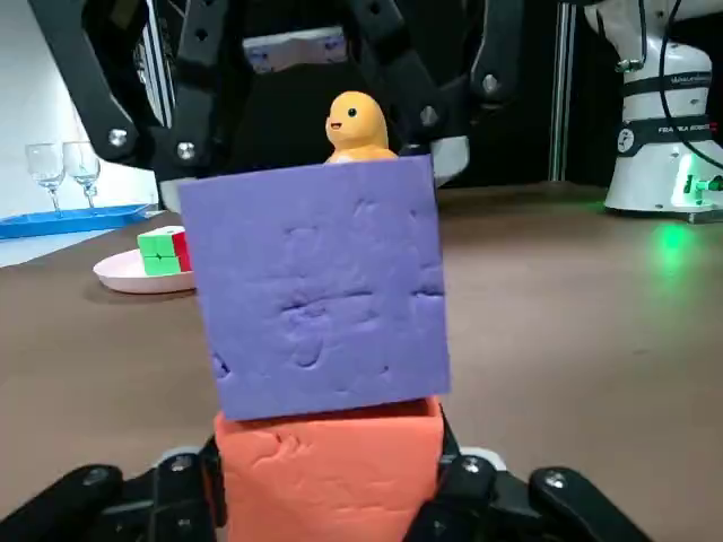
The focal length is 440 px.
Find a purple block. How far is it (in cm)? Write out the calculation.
Location: (318, 259)
Endpoints: (304, 167), (332, 410)
Span in pixels = √((332 - 304)² + (410 - 167)²) = 245 px
Actual span ≈ 5.6 cm
Distance = focal length · actual span / span in pixels = 440 · 5.6 / 245 = 10.1 cm
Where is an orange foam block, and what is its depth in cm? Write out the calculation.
Location: (350, 474)
Endpoints: (225, 483), (436, 468)
Span in pixels = √((436 - 225)² + (483 - 468)²) = 212 px
Actual span ≈ 5.3 cm
Distance = focal length · actual span / span in pixels = 440 · 5.3 / 212 = 11.0 cm
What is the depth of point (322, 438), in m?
0.108
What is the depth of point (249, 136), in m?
1.267
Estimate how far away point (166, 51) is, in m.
1.167
